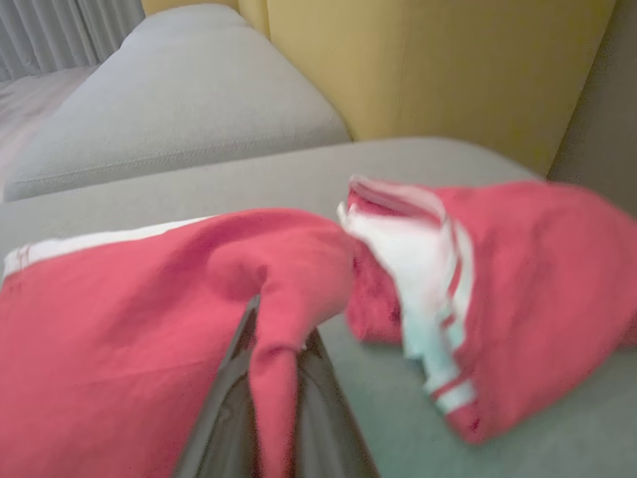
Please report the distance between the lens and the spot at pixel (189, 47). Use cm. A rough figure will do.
99cm.

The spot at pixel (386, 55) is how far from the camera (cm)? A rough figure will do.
I'd estimate 50cm.

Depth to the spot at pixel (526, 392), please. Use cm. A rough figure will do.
Around 15cm.

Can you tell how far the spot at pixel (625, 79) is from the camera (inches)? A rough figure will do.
It's about 20in away.

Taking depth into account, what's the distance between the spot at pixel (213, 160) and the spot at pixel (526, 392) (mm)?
The distance is about 476mm.

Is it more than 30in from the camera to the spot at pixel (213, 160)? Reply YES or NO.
NO

